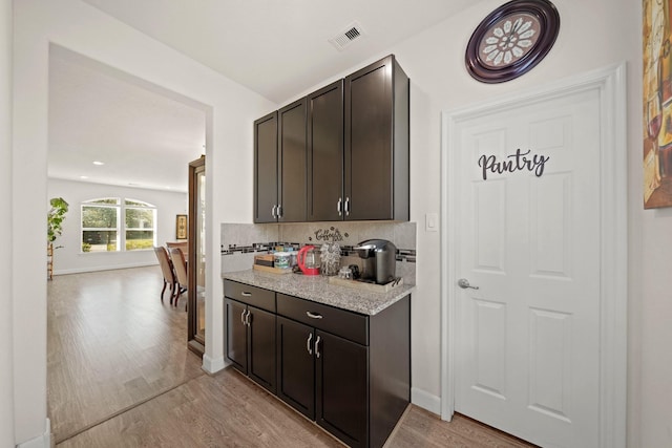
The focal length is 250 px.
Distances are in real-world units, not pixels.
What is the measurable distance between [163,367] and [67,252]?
7.59m

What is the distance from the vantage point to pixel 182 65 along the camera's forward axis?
6.72 feet

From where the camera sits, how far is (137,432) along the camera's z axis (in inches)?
61.7

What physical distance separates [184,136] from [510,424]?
4.85 meters

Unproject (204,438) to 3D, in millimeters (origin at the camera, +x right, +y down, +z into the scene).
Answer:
(-821, 1335, 1527)

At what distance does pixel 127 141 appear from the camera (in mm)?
3982

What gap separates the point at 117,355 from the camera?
2.53 metres

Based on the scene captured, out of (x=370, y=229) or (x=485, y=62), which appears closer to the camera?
(x=485, y=62)

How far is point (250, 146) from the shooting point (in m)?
2.58

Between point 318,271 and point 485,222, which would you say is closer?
point 485,222

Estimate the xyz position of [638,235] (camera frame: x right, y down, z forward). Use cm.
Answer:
(141, 5, 114)

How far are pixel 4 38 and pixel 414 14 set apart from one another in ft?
6.94

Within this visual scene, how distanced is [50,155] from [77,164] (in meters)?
0.59

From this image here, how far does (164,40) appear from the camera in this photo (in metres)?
1.89

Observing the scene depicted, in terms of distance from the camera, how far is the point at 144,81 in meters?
1.84

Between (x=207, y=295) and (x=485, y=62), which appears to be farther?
(x=207, y=295)

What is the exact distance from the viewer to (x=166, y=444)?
4.86 feet

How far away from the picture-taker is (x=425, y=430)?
159cm

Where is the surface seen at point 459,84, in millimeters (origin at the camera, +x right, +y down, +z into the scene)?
(844, -956, 1678)

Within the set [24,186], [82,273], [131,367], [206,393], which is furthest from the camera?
[82,273]

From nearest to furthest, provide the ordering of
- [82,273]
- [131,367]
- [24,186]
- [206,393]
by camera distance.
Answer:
[24,186] < [206,393] < [131,367] < [82,273]

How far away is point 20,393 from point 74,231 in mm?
8246

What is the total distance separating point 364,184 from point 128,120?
3450 mm
